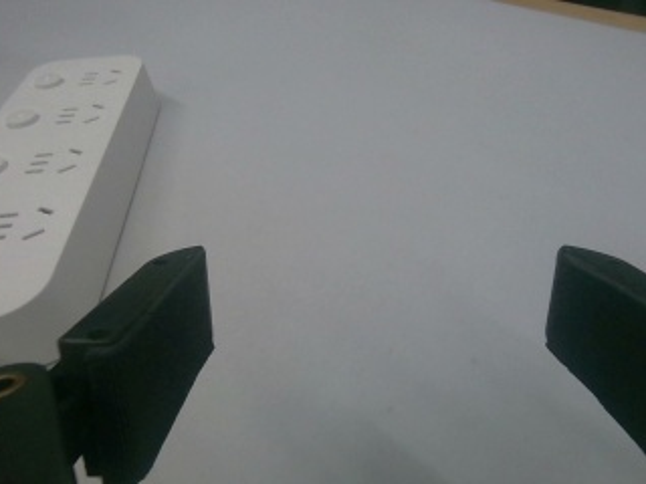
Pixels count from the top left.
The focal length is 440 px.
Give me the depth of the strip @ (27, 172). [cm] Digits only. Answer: 20.1
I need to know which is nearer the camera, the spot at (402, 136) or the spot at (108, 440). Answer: spot at (108, 440)
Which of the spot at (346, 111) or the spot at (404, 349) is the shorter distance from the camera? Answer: spot at (404, 349)
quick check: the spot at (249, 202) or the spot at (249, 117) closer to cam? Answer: spot at (249, 202)
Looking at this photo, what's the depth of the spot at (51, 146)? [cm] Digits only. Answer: 21.4
